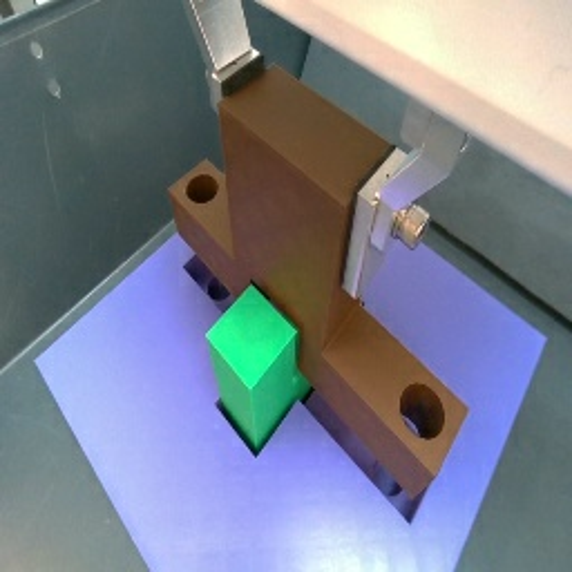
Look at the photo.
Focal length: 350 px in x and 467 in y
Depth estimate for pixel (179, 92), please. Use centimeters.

30.9

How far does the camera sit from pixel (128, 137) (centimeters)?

28.9

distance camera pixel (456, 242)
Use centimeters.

33.0

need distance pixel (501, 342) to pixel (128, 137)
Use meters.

0.301

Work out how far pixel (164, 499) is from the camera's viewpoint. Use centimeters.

17.8

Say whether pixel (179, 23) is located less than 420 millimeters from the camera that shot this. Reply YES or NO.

YES

